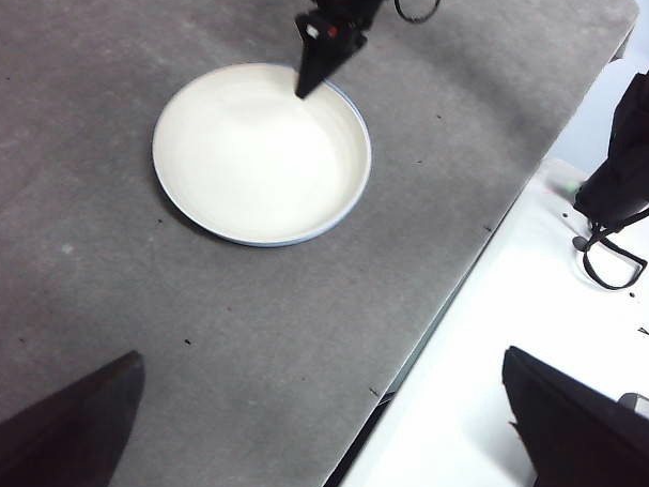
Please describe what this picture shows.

A white plate with a blue rim rests on a grey surface with a black device reaching over its edge, beside a white surface holding black equipment, while dark gripper fingers appear in the lower corners.

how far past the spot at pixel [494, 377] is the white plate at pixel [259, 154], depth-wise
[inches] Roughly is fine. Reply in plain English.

The white plate at pixel [259, 154] sits 3 inches further back.

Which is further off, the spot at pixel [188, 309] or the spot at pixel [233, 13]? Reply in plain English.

I'd go with the spot at pixel [233, 13].

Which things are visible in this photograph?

Plate, grey surface, white surface, black equipment, dark gripper fingers

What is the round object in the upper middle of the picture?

A white plate with a blue rim

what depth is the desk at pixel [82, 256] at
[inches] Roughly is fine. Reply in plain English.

Approximately 17 inches.

